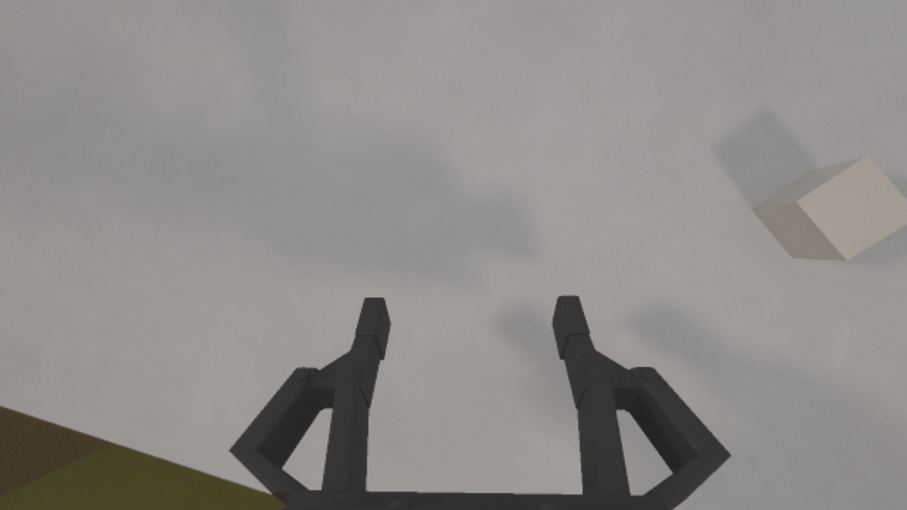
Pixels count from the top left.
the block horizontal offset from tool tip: right 14cm
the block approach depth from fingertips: 2cm
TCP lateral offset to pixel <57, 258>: left 28cm
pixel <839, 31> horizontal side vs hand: right
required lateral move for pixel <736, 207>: right
